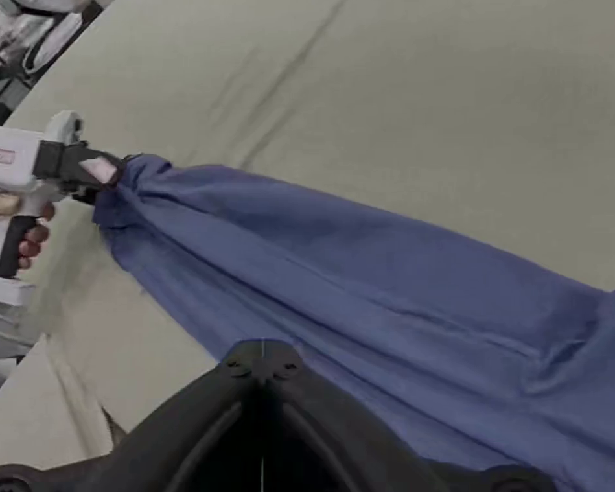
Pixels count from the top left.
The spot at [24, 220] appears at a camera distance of 0.325 meters.
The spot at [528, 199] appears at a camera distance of 0.260 meters.
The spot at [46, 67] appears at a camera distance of 1.892 meters.
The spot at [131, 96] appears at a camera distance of 0.559 meters.
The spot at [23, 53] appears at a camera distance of 2.325 meters.
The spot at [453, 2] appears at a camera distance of 0.380 meters.
